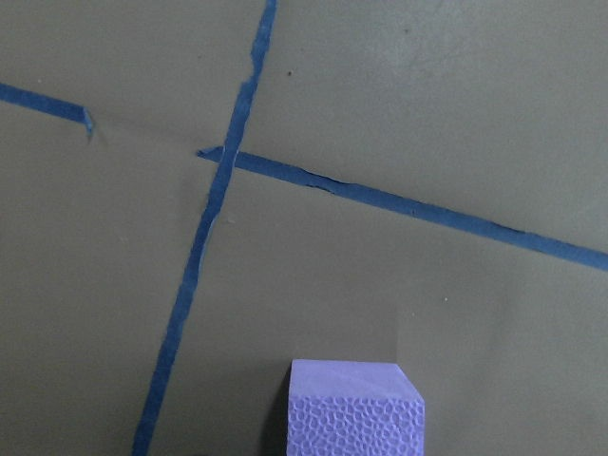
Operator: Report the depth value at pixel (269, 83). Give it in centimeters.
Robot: About 26.1 centimeters.
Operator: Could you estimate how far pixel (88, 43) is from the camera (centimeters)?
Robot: Somewhere near 26.3 centimeters.
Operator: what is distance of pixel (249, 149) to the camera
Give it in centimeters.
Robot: Its depth is about 26.1 centimeters.
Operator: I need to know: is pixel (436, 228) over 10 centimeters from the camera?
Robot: yes
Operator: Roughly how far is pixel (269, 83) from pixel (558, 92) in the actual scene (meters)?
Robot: Approximately 0.172 meters.
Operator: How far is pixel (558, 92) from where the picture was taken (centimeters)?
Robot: It's roughly 26.0 centimeters from the lens.
